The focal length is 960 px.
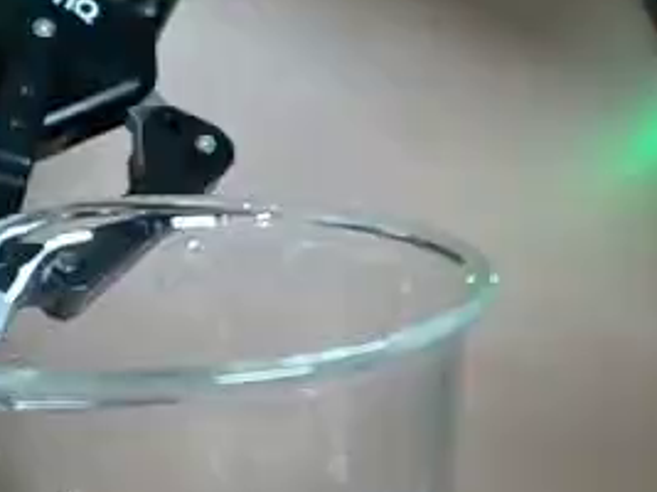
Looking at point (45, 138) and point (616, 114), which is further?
point (616, 114)

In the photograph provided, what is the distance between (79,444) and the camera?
5.57 inches

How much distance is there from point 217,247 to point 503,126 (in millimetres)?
380

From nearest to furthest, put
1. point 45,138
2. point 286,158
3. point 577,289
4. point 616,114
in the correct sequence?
point 45,138 → point 286,158 → point 577,289 → point 616,114

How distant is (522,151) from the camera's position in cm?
59.5

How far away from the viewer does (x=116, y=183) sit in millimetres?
415

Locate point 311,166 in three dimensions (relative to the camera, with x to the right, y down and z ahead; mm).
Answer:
(-10, -40, 488)

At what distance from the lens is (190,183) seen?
0.234 metres

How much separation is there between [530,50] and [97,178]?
1.144 feet

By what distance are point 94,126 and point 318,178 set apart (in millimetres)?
258

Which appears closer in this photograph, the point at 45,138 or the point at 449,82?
the point at 45,138

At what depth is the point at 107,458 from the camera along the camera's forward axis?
14.5cm

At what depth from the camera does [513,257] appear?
1.787 ft

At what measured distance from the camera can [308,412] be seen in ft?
0.585

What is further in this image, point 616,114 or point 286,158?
point 616,114

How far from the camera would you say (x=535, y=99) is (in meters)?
0.628

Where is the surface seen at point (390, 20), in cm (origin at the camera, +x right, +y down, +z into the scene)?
(3.4, -13.2, 58.2)

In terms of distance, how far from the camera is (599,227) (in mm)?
603

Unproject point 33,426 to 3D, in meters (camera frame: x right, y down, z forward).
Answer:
(-0.044, 0.027, 0.136)

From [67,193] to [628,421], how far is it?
327mm

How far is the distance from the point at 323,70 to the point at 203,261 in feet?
0.998

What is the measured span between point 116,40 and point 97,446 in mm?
124

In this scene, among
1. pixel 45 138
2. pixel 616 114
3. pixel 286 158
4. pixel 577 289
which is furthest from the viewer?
pixel 616 114
